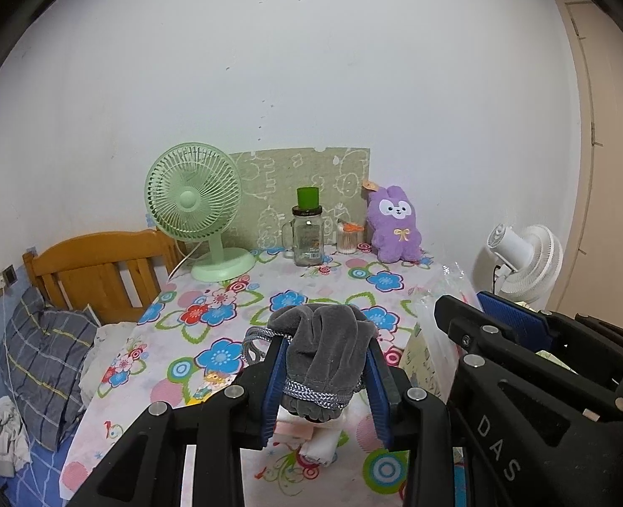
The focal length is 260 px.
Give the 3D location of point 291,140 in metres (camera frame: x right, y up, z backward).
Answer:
(-0.054, 0.302, -0.643)

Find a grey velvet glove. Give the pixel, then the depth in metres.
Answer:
(327, 344), 0.105 metres

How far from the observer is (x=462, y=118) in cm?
62.4

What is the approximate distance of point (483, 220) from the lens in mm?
759

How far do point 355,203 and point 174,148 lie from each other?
496mm

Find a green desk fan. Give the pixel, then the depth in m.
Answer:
[194,206], 0.465 m

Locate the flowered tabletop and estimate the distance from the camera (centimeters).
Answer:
(236,302), 49.5 centimeters

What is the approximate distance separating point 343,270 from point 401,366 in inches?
12.66

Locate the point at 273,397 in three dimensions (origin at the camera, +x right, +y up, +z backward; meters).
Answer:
(-0.014, -0.049, -0.078)

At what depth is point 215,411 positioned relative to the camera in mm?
62

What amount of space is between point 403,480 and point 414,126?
78.3 cm

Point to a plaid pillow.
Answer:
(48, 353)

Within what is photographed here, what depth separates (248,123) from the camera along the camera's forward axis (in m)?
0.61

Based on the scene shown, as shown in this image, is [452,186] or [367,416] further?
[452,186]

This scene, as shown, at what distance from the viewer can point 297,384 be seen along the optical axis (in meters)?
0.10

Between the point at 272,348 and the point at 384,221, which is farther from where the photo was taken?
the point at 384,221

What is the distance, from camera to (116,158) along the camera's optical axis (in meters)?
0.59

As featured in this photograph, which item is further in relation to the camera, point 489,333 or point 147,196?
point 147,196

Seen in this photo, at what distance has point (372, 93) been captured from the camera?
1.962 feet

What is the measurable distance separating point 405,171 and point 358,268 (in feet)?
1.08

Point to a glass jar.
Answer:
(308, 239)

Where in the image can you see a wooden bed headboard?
(98, 269)

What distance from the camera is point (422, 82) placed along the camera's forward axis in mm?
582
